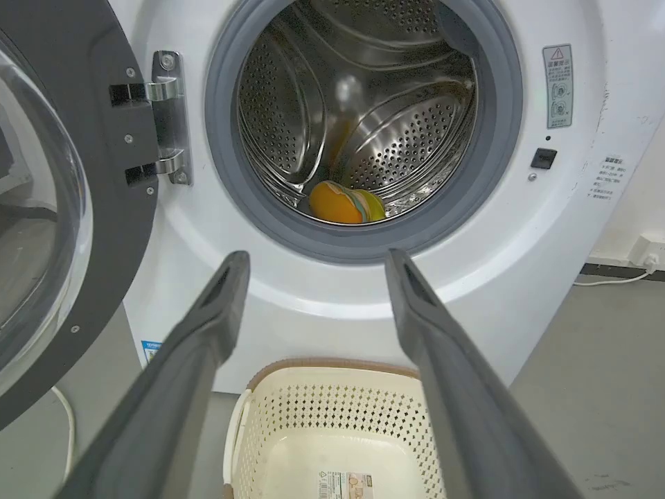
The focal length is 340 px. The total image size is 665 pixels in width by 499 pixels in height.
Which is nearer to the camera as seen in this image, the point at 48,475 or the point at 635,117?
the point at 635,117

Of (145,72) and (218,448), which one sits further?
(218,448)

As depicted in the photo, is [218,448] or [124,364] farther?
[124,364]

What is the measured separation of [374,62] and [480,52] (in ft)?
1.161

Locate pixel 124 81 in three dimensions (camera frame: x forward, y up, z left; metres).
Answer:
(0.282, 0.147, 0.182)

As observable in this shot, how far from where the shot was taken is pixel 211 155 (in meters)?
0.386

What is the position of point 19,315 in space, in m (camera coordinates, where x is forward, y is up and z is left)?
(0.274, -0.057, 0.267)

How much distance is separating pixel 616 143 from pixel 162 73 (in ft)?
1.562

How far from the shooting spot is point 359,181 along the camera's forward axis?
0.782 metres

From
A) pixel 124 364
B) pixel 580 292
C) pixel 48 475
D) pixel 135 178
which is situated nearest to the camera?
pixel 135 178

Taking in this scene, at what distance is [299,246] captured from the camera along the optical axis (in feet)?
1.462

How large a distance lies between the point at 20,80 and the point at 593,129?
0.505 m

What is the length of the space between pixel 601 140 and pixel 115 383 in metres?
0.805

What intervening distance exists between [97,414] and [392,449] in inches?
19.49

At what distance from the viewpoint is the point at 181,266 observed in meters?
0.441

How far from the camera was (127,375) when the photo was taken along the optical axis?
614 millimetres

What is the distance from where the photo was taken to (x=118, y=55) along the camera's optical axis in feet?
0.888

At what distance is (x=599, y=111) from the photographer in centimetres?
33.8

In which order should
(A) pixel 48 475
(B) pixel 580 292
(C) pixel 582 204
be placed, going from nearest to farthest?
(C) pixel 582 204 → (A) pixel 48 475 → (B) pixel 580 292

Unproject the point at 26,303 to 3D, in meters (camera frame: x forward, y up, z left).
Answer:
(0.280, -0.047, 0.265)

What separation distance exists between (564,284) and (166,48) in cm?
54.2

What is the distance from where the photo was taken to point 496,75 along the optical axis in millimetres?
332

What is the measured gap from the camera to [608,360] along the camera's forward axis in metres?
0.788
